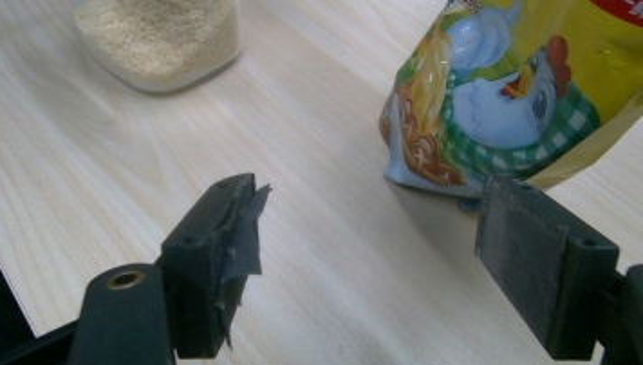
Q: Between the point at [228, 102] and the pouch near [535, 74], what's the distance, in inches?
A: 5.9
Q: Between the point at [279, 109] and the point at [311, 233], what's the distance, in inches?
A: 3.0
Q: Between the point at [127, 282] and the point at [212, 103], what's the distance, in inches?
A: 6.2
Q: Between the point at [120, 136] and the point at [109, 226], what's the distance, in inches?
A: 2.0
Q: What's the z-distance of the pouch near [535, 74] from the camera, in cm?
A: 11.9
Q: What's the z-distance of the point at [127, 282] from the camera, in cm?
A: 6.7
